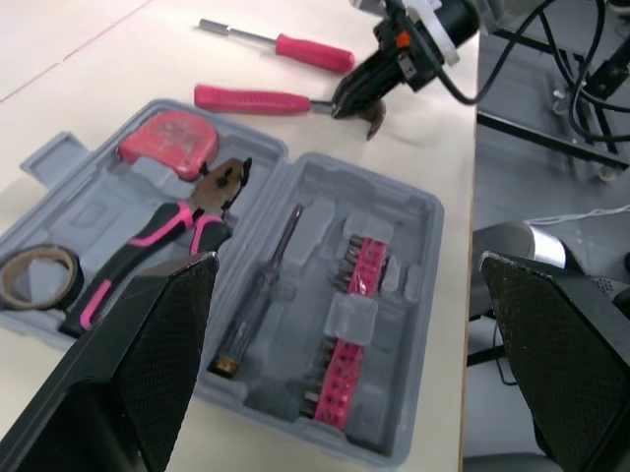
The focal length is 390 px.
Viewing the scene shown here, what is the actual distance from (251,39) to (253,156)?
193 mm

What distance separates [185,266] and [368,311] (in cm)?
16.7

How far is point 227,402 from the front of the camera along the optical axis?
18.5 cm

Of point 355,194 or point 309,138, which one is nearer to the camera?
point 355,194

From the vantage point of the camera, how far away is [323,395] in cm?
19.9

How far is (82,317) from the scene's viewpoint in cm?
19.8

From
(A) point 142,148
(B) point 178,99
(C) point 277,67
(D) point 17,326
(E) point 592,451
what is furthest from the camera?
(C) point 277,67

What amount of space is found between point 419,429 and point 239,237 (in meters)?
0.153

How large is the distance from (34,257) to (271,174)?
15.6cm

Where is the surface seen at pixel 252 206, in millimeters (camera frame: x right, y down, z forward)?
(-48, -19, 266)

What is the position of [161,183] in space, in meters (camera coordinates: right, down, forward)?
(-0.110, -0.034, 0.264)

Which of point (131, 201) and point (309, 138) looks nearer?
point (131, 201)

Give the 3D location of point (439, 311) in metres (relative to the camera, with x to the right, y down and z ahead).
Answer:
(0.078, 0.052, 0.259)

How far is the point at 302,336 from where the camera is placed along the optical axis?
224 mm

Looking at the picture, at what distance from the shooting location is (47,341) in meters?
0.192

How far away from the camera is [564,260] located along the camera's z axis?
1.263 feet

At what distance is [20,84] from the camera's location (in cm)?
31.5

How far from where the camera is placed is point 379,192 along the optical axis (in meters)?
0.301

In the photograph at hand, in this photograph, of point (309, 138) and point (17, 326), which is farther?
point (309, 138)

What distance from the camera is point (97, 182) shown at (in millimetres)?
258

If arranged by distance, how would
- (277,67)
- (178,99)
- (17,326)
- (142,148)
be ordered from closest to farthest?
(17,326), (142,148), (178,99), (277,67)

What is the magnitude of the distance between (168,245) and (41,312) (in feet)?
0.244

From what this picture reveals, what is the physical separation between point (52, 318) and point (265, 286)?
0.113 m
